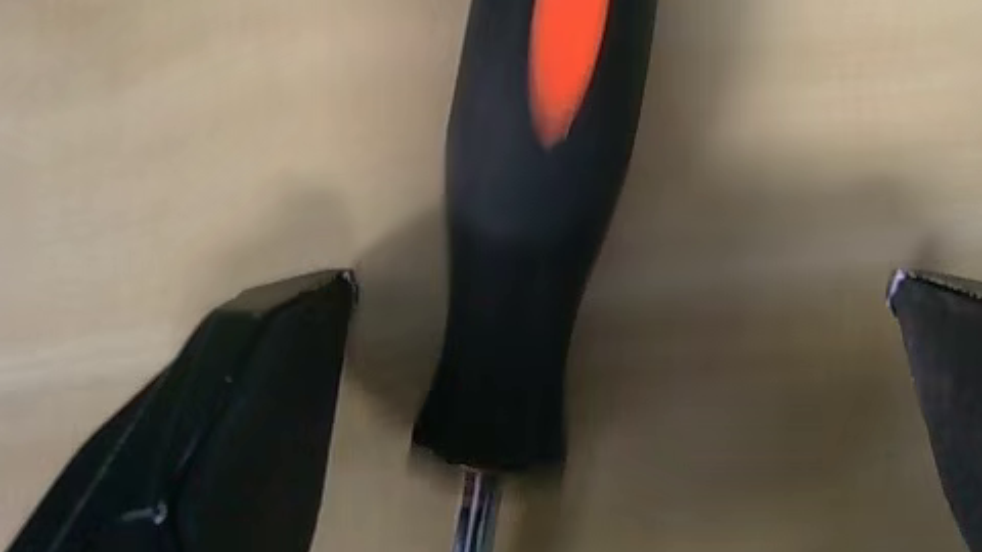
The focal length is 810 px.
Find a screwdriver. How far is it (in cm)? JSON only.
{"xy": [563, 3], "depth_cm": 9.6}
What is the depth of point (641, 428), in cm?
10.5
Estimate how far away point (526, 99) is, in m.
0.095
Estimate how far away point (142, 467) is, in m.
0.063
